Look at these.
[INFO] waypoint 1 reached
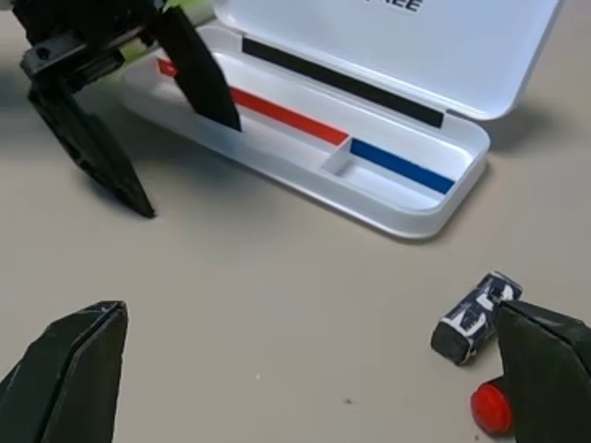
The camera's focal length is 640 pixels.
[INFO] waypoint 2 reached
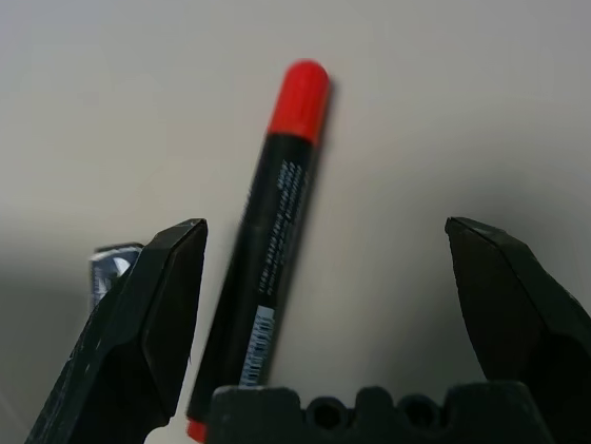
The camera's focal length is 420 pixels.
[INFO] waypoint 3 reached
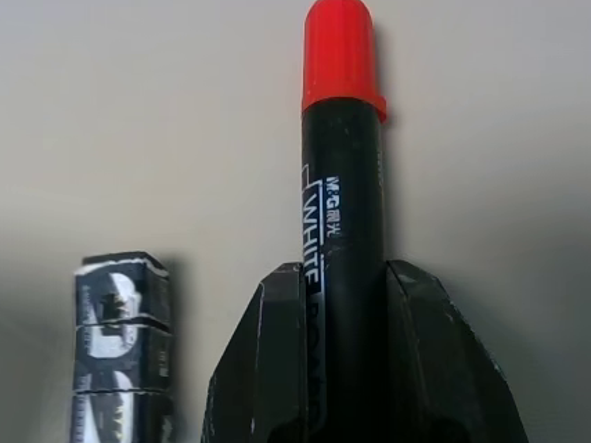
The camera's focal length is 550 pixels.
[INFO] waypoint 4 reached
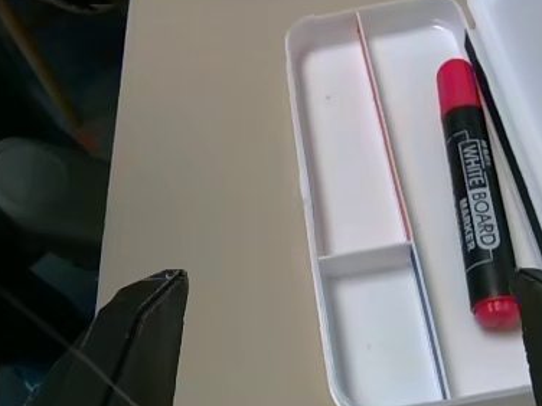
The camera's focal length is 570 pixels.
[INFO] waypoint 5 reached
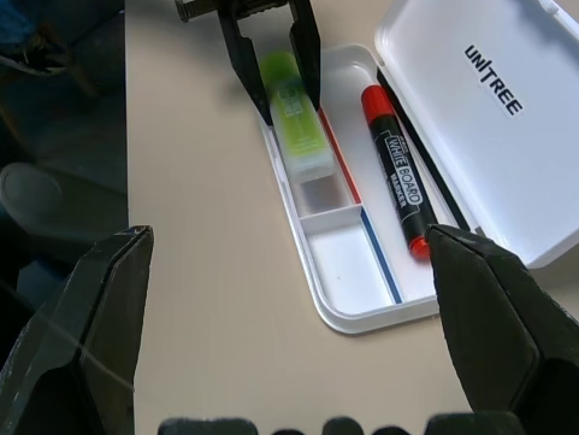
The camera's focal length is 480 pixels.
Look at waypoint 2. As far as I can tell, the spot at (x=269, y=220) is 129 mm from the camera.
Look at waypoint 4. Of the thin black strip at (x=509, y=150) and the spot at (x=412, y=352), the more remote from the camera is the thin black strip at (x=509, y=150).
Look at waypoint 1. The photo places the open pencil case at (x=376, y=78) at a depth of 371 mm.
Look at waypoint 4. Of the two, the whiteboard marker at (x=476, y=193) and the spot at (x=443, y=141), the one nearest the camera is the whiteboard marker at (x=476, y=193).
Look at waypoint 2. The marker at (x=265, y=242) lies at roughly 128 mm from the camera.
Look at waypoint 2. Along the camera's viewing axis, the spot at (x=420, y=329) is 126 mm out.
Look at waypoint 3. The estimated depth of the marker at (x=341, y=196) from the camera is 112 mm.
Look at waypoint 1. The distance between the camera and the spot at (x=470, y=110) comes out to 350 mm.
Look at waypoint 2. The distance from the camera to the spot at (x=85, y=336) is 75 mm.
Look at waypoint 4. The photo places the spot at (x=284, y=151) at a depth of 263 mm.
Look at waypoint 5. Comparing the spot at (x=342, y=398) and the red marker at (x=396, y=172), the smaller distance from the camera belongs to the spot at (x=342, y=398).
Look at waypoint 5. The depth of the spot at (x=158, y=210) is 279 mm.
